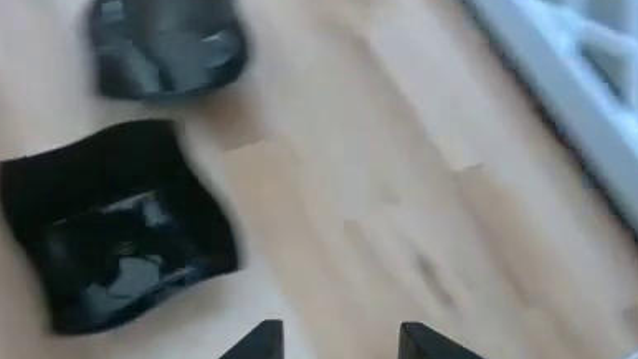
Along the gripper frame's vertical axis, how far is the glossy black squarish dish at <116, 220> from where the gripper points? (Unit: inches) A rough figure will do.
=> 1 in down
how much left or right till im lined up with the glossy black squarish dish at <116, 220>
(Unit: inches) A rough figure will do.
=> 4 in to the left
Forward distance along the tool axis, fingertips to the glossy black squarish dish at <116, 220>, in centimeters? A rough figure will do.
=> Approximately 15 cm
